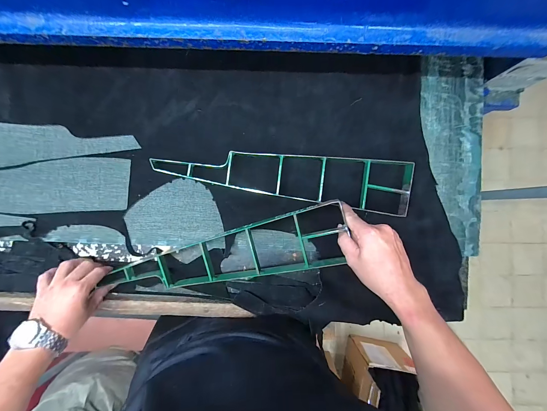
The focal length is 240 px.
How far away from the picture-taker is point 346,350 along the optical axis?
4.853 ft

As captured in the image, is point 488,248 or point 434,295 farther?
point 488,248

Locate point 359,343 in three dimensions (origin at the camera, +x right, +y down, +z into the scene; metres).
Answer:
(0.500, 0.805, 1.401)

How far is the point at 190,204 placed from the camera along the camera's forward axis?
480 mm

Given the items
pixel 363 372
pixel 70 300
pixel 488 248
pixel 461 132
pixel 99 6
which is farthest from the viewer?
pixel 488 248

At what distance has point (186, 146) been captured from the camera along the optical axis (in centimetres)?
47.7

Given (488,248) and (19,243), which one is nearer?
(19,243)

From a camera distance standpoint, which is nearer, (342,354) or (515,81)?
(515,81)

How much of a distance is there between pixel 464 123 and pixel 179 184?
0.581 metres

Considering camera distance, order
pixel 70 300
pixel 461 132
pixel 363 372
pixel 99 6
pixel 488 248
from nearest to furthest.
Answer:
pixel 99 6
pixel 70 300
pixel 461 132
pixel 363 372
pixel 488 248

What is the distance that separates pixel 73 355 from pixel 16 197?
133.6 cm

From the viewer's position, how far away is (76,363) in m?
1.239

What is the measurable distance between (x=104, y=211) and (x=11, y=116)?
0.883 ft

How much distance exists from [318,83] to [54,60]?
1.755ft

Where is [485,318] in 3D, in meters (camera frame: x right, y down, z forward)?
(1.339, 0.711, 1.515)

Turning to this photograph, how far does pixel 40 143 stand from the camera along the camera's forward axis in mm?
484

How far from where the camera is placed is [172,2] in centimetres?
34.4

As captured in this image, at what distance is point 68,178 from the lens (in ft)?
1.568

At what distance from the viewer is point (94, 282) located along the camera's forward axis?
1.398 feet

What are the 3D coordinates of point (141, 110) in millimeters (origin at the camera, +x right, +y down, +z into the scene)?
(-263, -189, 477)

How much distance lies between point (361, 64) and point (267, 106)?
0.643ft

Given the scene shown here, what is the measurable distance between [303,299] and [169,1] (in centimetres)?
53.6

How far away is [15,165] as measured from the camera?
19.12 inches
